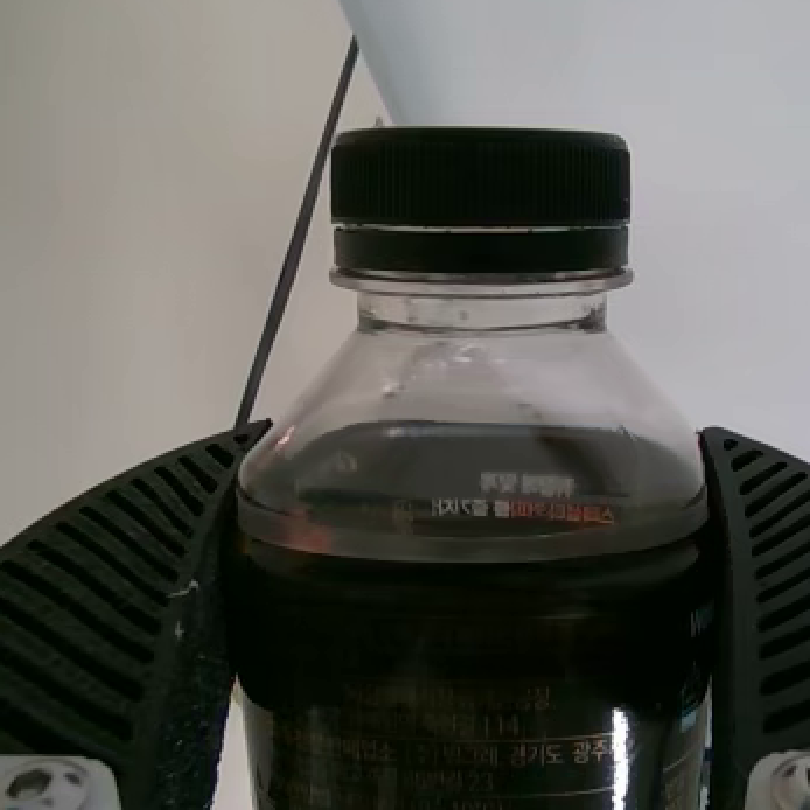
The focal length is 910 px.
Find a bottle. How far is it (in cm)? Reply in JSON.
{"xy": [472, 587], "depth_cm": 9.4}
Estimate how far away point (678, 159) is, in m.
0.656
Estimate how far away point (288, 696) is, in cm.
10.0
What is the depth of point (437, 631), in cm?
9.4
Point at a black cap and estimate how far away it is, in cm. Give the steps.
Position in the image: (561, 183)
Opposite edges: (480, 129), (480, 274)
Size in the image = 274 - 129 = 145 px
True size ≈ 1.5 cm
Depth = focal length · true size / size in the image = 910 · 1.5 / 145 = 9.4 cm
